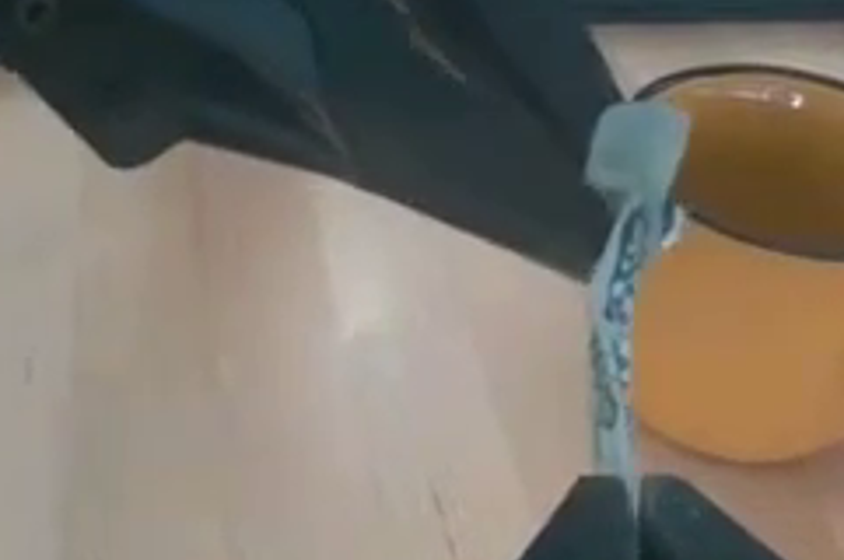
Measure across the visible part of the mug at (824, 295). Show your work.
Physical size ≈ 12.4 cm
Edges: (824, 78), (824, 446)
Size in pixels = 446 − 78 = 368 px
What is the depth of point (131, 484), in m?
0.35
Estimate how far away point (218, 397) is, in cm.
38.6
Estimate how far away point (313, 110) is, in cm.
13.1
